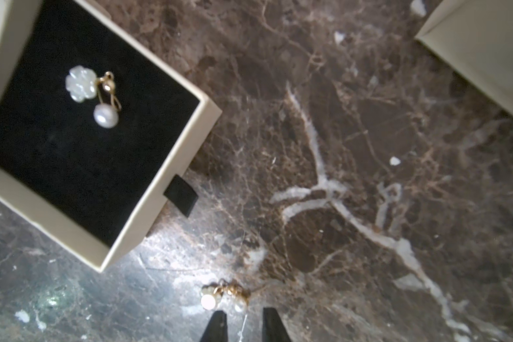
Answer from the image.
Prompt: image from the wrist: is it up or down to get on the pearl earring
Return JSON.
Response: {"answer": "up"}

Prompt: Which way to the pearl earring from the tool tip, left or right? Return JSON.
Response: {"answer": "left"}

